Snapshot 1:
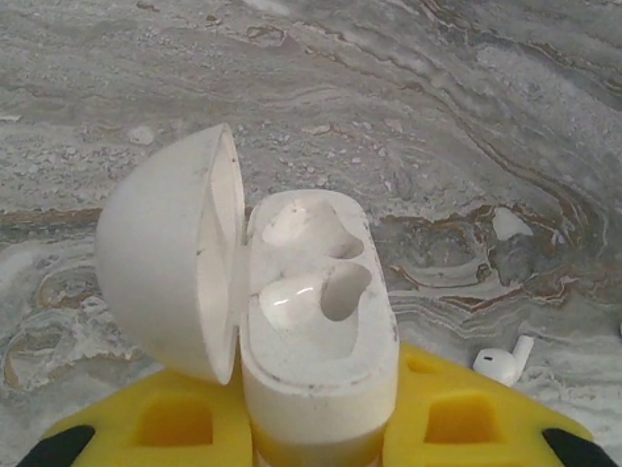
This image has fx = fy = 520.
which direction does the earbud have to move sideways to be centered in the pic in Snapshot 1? left
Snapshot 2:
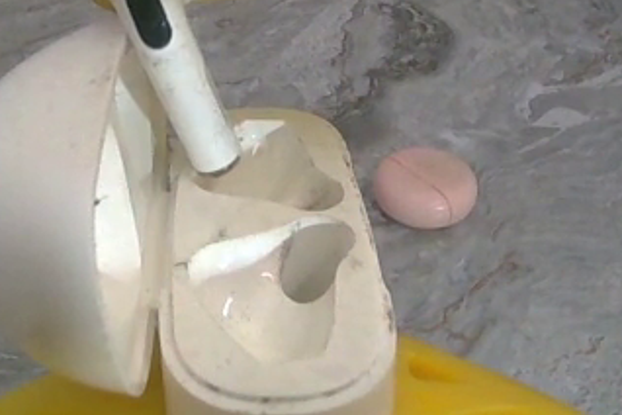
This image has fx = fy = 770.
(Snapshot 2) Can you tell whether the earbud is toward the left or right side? left
